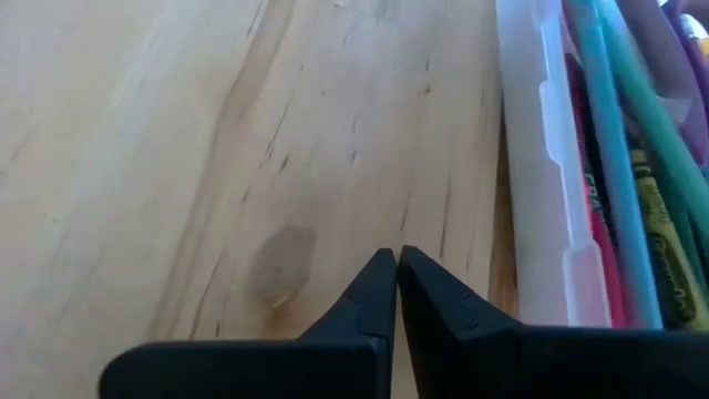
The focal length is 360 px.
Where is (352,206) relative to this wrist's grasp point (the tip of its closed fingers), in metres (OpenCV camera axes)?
(-0.013, -0.017, 0.013)

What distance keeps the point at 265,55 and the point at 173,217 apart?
2.63 inches

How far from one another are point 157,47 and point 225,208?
0.06m

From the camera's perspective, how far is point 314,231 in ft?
0.38

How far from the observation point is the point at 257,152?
120 mm

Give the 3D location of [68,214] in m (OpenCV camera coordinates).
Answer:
(-0.080, 0.004, 0.098)

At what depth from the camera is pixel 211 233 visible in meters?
0.11

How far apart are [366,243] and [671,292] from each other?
0.332 feet

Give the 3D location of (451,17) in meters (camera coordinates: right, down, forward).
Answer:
(0.040, -0.081, 0.157)

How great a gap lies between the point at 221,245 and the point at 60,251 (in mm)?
40

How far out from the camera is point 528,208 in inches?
5.01

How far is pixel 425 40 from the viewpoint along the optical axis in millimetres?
151

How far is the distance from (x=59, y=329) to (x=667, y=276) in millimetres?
180

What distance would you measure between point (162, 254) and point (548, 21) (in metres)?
0.16

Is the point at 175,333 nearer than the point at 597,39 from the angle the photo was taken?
Yes

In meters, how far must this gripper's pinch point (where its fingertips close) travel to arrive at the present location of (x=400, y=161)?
0.04

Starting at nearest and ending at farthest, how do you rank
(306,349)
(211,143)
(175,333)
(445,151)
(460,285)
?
(306,349), (460,285), (175,333), (211,143), (445,151)

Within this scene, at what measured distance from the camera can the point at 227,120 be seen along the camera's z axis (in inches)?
4.81

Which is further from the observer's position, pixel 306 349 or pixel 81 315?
pixel 81 315

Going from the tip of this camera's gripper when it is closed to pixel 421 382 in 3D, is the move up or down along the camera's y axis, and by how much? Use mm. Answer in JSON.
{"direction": "down", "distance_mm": 22}

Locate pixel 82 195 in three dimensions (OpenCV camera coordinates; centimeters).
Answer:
(-7.9, -0.2, 10.1)

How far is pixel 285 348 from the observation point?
1.36 inches

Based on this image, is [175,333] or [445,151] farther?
[445,151]

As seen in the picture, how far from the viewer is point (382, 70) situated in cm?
14.3

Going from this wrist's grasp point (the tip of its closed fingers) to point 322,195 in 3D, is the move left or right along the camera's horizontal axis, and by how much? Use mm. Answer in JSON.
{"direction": "left", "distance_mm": 23}

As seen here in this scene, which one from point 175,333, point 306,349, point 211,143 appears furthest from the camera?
point 211,143

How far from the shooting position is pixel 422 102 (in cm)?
14.4
